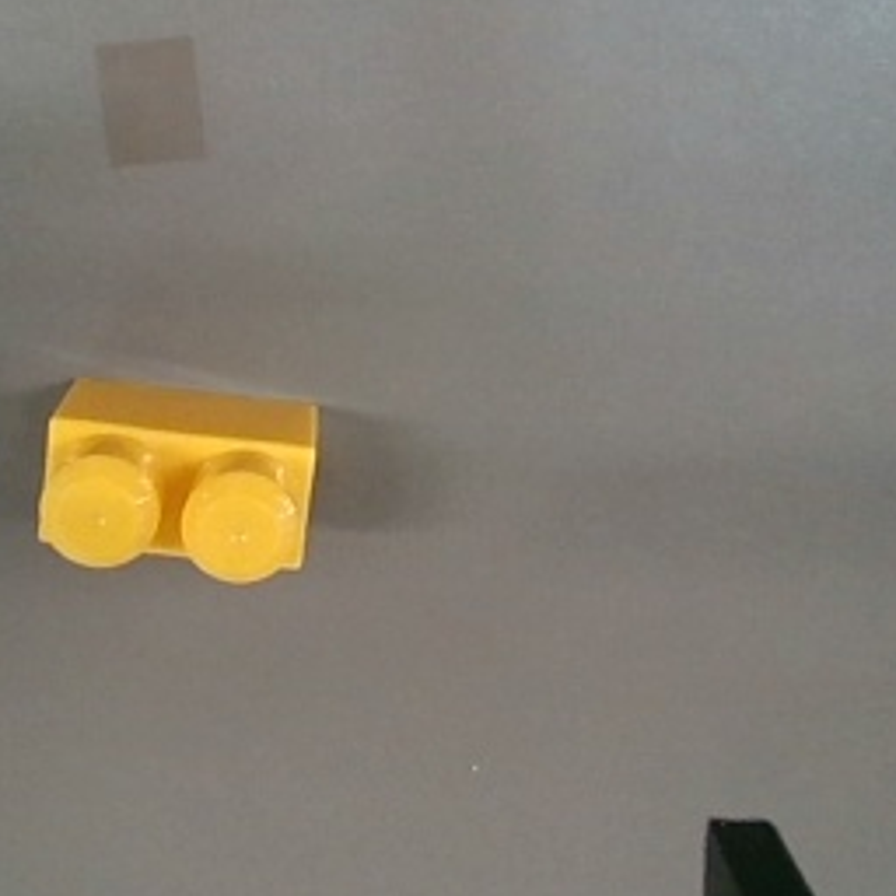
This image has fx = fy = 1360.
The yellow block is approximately 60 mm in width.
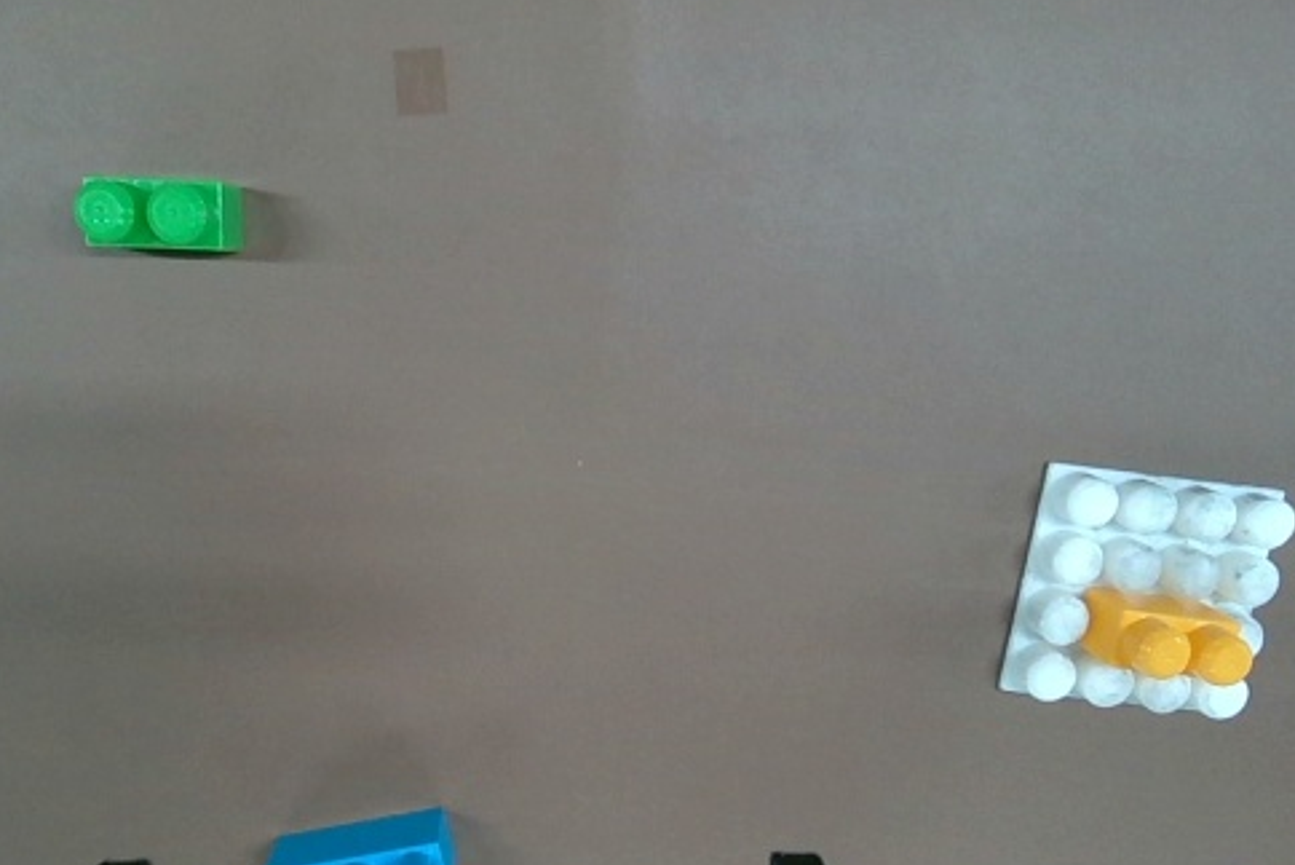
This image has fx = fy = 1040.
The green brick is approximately 30 mm in width.
